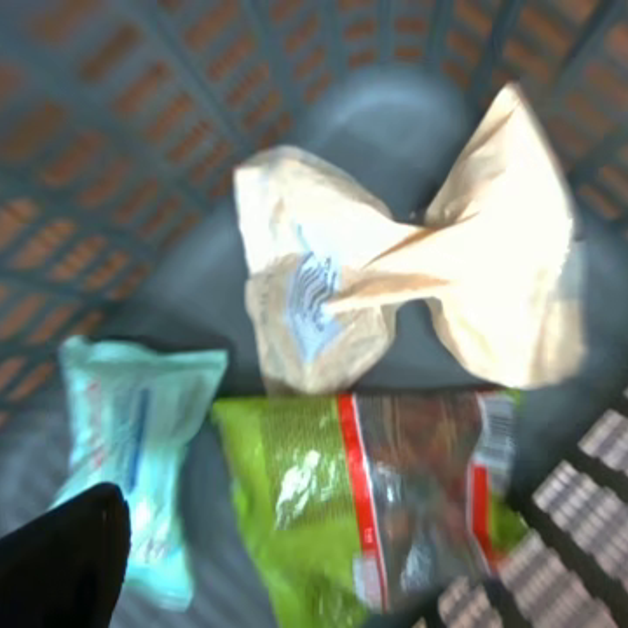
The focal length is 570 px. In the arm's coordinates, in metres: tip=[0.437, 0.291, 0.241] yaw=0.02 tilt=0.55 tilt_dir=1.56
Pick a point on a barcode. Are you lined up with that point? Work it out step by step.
Barcode: at (494, 450)
Where the gripper would land: (372, 417)
Gap right in the picture ≈ 0.062 m
Gap up in the picture ≈ -0.016 m
Picture right, in the arm's axes = (cos(yaw), sin(yaw)) = (cos(0.02), sin(0.02)) = (1.000, 0.020)
Picture up, in the arm's axes = (-sin(yaw), cos(yaw)) = (-0.020, 1.000)
Move = gap right × picture right + gap up × picture up = 0.062 × (1.000, 0.020) + (-0.016) × (-0.020, 1.000) = (0.062, -0.015) m
New position = tip + move = (0.437, 0.291) + (0.062, -0.015) = (0.499, 0.276) m
Distance to move = √(0.062² + (-0.015)²) = 0.064 m
Lined up (within 0.02 m)? 0.064 ≥ 0.02, so no
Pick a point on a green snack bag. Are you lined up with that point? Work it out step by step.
Green snack bag: at (370, 471)
Where the gripper would land: (372, 417)
Gap right in the picture ≈ -0.001 m
Gap up in the picture ≈ -0.026 m
Picture right, in the arm's axes = (cos(yaw), sin(yaw)) = (cos(0.02), sin(0.02)) = (1.000, 0.020)
Picture up, in the arm's axes = (-sin(yaw), cos(yaw)) = (-0.020, 1.000)
Move = gap right × picture right + gap up × picture up = -0.001 × (1.000, 0.020) + (-0.026) × (-0.020, 1.000) = (0.000, -0.026) m
New position = tip + move = (0.437, 0.291) + (0.000, -0.026) = (0.437, 0.265) m
Distance to move = √(0.000² + (-0.026)²) = 0.026 m
Lined up (within 0.02 m)? 0.026 ≥ 0.02, so no
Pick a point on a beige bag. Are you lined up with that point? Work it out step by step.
Beige bag: at (475, 262)
Where the gripper would land: (372, 417)
Gap right in the picture ≈ 0.047 m
Gap up in the picture ≈ 0.074 m
Picture right, in the arm's axes = (cos(yaw), sin(yaw)) = (cos(0.02), sin(0.02)) = (1.000, 0.020)
Picture up, in the arm's axes = (-sin(yaw), cos(yaw)) = (-0.020, 1.000)
Move = gap right × picture right + gap up × picture up = 0.047 × (1.000, 0.020) + 0.074 × (-0.020, 1.000) = (0.046, 0.075) m
New position = tip + move = (0.437, 0.291) + (0.046, 0.075) = (0.483, 0.366) m
Distance to move = √(0.046² + 0.075²) = 0.088 m
Lined up (within 0.02 m)? 0.088 ≥ 0.02, so no
